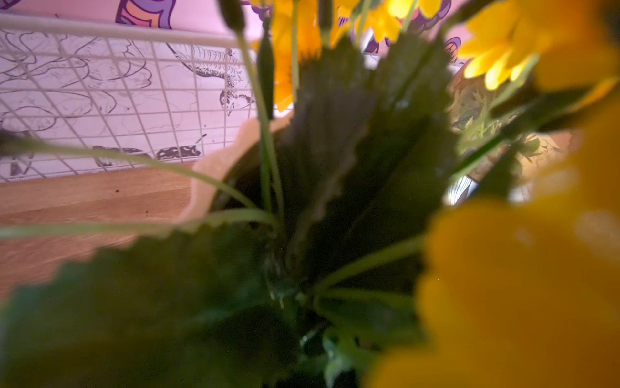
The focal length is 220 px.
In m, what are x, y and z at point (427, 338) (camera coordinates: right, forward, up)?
(0.034, 0.058, -0.037)

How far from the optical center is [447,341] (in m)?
0.05

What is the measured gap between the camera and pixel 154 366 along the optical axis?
5.3 centimetres

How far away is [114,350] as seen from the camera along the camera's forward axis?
0.166 feet

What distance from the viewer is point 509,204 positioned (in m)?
0.05

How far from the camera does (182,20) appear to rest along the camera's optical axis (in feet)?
0.74

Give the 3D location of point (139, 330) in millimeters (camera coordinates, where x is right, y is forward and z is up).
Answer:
(-39, 53, -32)

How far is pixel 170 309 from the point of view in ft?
0.19

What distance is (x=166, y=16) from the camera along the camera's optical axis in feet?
0.72

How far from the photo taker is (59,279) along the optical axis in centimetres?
5.1

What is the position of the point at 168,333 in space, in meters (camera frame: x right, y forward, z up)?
(-0.033, 0.055, -0.034)

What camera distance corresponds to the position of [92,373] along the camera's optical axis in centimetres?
4.8
